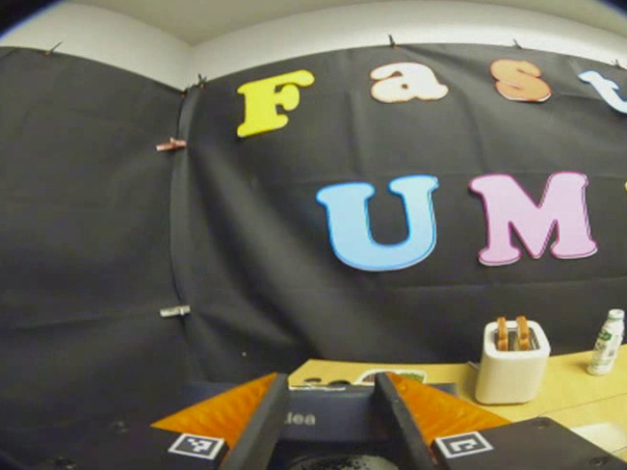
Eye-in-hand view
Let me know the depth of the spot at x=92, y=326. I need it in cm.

71.8

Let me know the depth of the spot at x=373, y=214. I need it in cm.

85.7

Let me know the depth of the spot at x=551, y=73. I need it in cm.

62.1

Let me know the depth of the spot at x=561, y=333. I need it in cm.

62.9

